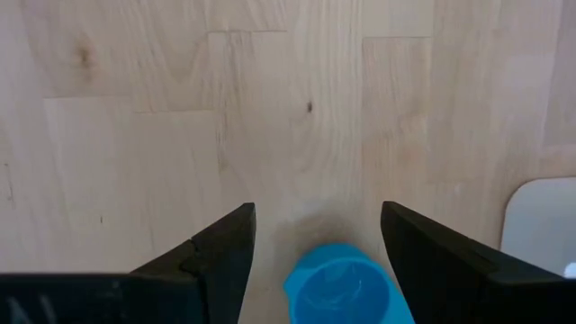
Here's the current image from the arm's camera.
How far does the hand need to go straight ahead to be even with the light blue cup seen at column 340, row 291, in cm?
6.6
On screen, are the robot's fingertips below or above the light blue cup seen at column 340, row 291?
above
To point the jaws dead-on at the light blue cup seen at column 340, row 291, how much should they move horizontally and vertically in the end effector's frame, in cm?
right by 2.6 and down by 10.2
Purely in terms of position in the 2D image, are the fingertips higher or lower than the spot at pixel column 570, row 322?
higher
